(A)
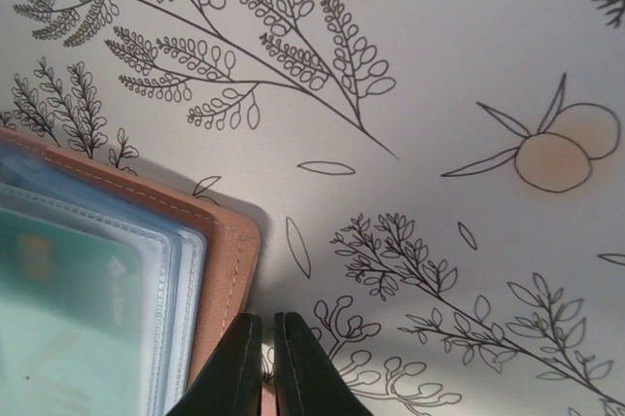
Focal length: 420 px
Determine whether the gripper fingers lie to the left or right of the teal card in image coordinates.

right

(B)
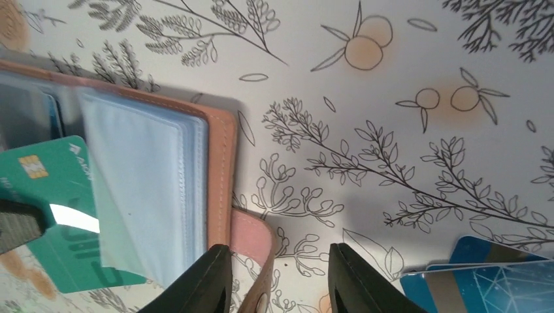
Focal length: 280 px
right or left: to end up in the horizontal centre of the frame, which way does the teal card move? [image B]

right

